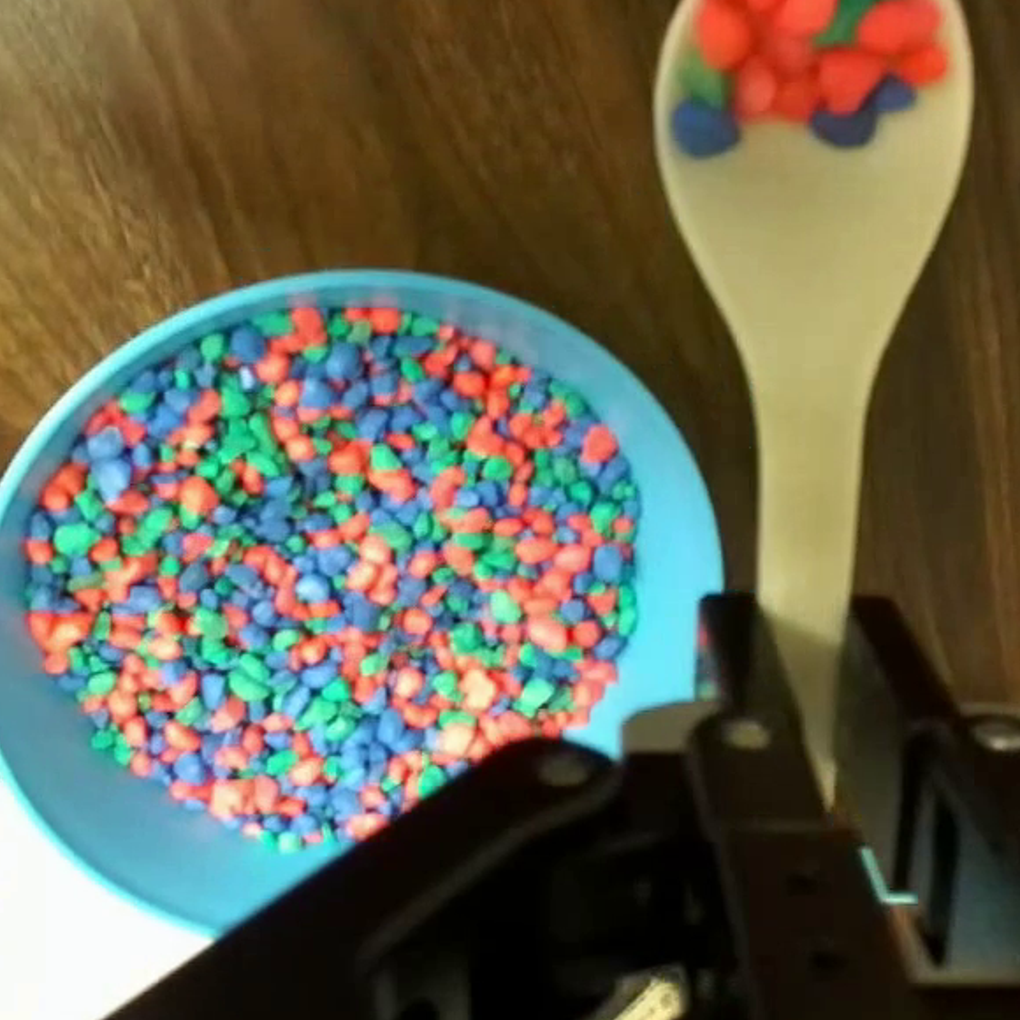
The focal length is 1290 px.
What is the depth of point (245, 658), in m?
0.326
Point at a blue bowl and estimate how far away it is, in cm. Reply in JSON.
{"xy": [173, 860], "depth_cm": 32.4}
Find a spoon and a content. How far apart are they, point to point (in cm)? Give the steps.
Spoon: pixel (806, 215), depth ≈ 15.9 cm
Content: pixel (336, 517), depth ≈ 32.8 cm
Gap across the image ≈ 9.3 cm
Depth gap = 32.8 - 15.9 = 16.9 cm
Distance = sqrt(gap across the image^2 + depth gap^2) = sqrt(9.3^2 + 16.9^2) = 19.3 cm
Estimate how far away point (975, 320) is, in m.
0.387
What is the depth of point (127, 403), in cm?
27.8
